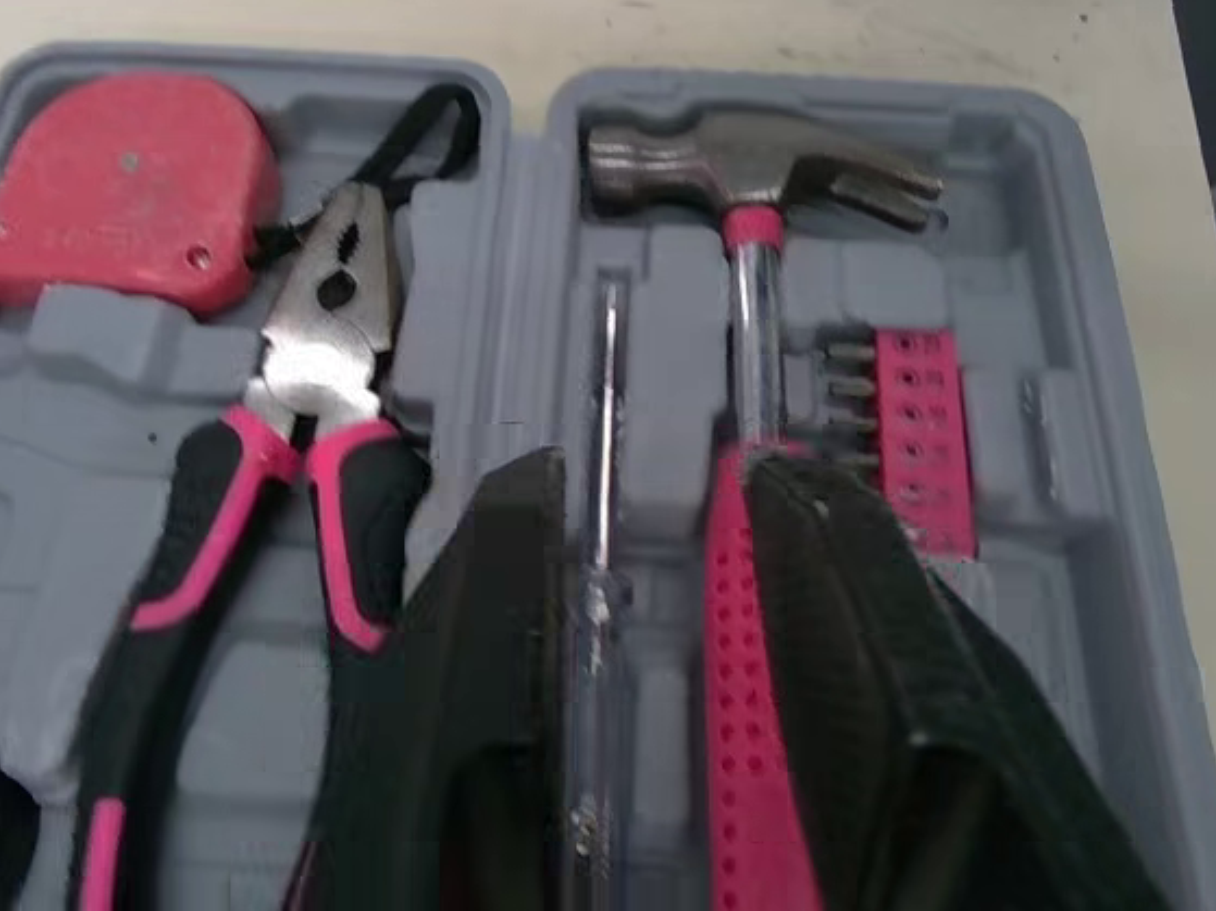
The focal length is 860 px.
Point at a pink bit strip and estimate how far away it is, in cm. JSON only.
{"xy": [266, 455], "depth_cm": 15.8}
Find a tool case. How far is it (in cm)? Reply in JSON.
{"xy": [35, 422], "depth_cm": 17.5}
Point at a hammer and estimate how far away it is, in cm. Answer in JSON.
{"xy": [740, 166], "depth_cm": 18.4}
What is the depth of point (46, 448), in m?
0.173
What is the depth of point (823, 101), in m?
0.192
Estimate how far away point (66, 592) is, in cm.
15.3
